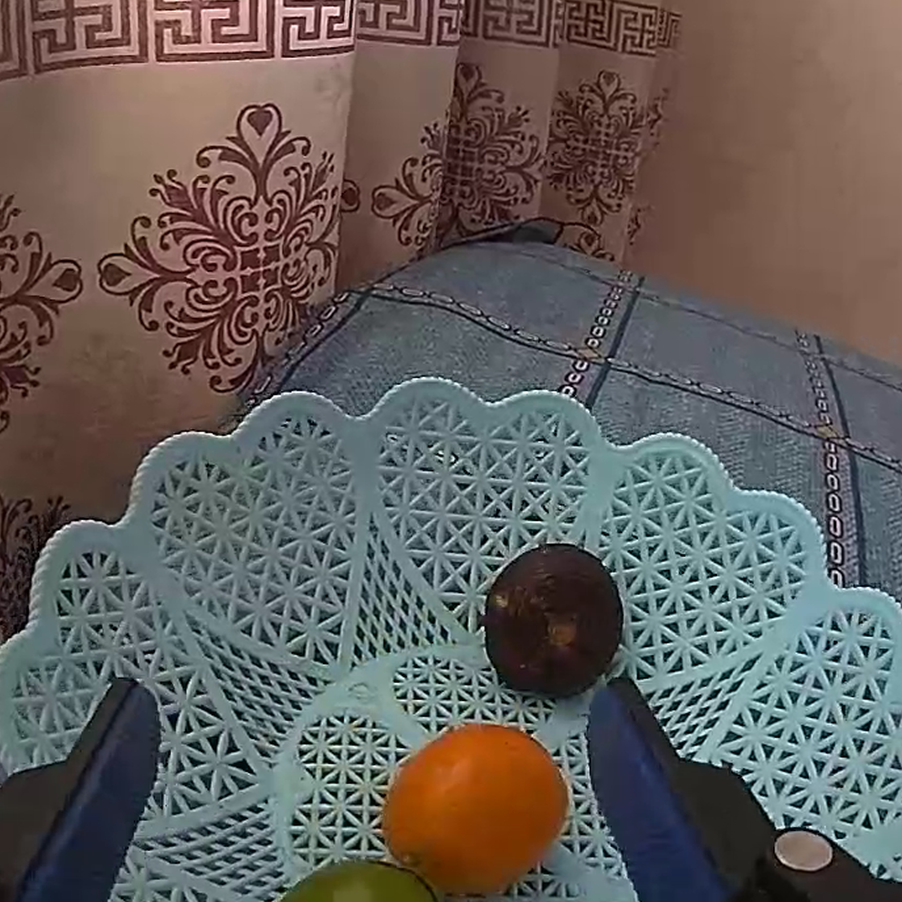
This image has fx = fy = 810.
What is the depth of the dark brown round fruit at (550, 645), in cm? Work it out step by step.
Real span ~ 4.4 cm
Endpoints: (548, 700), (556, 544)
Span in pixels = sqrt((556 - 548)**2 + (700 - 544)**2) = 156 px
Distance = focal length * real span / span in pixels = 810 * 4.4 / 156 = 22.8 cm
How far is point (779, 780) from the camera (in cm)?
18.4
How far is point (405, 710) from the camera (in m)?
0.215
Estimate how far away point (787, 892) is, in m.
0.067
